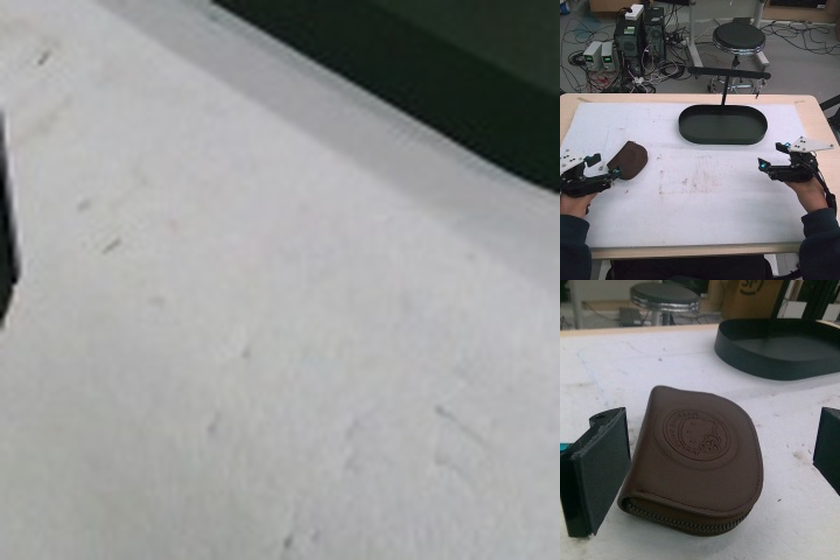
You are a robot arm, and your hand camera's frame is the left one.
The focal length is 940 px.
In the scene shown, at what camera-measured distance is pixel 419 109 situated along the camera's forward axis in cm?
24.9

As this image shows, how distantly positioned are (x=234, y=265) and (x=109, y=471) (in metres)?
0.057

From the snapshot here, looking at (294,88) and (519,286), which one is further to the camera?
(294,88)

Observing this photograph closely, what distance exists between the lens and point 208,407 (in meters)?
0.199

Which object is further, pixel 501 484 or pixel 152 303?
pixel 152 303

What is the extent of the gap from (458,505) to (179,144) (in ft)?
0.373

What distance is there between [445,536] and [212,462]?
47 mm

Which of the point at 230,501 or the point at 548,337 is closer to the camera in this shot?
the point at 230,501

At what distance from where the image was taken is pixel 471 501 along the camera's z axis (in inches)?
7.49

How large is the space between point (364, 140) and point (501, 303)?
59 millimetres

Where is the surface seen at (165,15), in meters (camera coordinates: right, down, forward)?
(-0.034, -0.079, 0.273)

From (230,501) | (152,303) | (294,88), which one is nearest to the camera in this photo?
(230,501)

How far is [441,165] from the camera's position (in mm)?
243

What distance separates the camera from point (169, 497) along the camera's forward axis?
0.188m

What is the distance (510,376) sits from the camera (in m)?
0.207

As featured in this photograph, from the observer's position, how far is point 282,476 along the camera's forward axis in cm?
19.1

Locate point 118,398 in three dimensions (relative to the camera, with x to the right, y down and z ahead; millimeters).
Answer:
(-34, 24, 199)

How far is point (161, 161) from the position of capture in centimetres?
23.8

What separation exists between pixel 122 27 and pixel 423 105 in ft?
0.300

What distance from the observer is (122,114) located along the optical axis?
248 millimetres

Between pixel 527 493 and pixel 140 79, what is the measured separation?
0.146 meters

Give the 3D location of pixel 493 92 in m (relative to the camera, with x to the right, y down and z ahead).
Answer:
(0.053, -0.046, 0.229)

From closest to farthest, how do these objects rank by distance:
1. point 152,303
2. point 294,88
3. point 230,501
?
point 230,501 < point 152,303 < point 294,88
